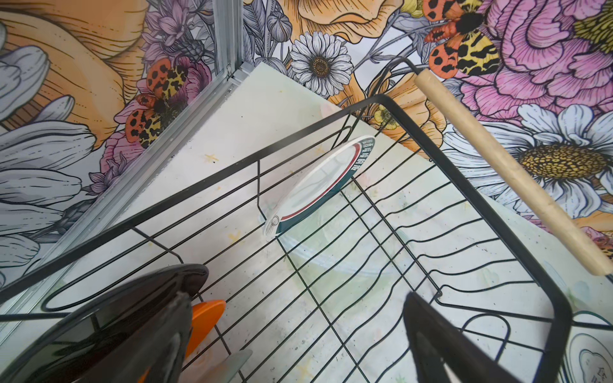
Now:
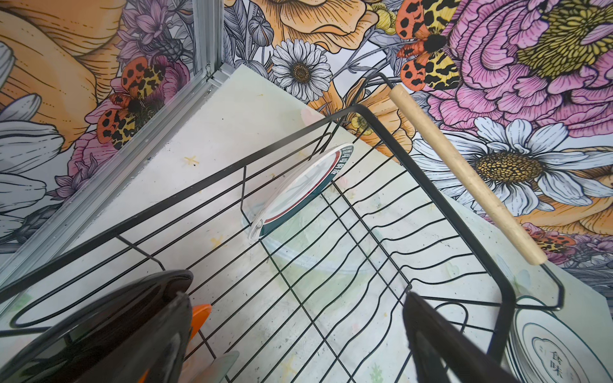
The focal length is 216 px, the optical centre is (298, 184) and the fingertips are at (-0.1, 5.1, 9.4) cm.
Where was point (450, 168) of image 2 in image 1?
[489, 161]
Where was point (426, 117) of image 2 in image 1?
[459, 105]
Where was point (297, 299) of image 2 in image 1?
[315, 300]
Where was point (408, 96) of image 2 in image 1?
[438, 83]
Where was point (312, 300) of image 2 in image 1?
[330, 302]
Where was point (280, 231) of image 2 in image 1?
[298, 229]
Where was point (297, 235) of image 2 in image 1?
[315, 233]
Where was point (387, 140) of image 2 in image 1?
[414, 133]
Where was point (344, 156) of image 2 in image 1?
[364, 150]
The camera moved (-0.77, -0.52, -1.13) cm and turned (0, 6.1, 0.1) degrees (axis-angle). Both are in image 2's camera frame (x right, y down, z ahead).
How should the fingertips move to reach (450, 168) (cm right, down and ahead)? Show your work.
In image 1: (489, 161)
Lens distortion: small
With the camera's turn undone = (489, 161) rotated by (0, -6.1, -0.1) degrees = (451, 163)
Disparity in y = 163 - 168 = -5 px, too small to triangulate
Depth by eye ≈ 26.1 cm
Right of the camera ≈ 18.5 cm
Down from the camera ≈ -1.8 cm
From the fingertips = (right, down, depth) - fingertips = (18.5, -1.8, 26.1) - (-0.1, 5.1, 9.4) = (18.6, -6.9, 16.7) cm
Between the fingers? no
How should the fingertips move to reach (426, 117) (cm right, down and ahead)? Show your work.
In image 1: (459, 105)
Lens distortion: small
With the camera's turn undone = (459, 105) rotated by (0, -6.1, -0.1) degrees = (426, 110)
Disparity in y = 110 - 117 = -7 px, too small to triangulate
Depth by eye ≈ 26.2 cm
Right of the camera ≈ 15.6 cm
Down from the camera ≈ -7.6 cm
From the fingertips = (right, down, depth) - fingertips = (15.6, -7.6, 26.2) - (-0.1, 5.1, 9.4) = (15.7, -12.7, 16.8) cm
Between the fingers? no
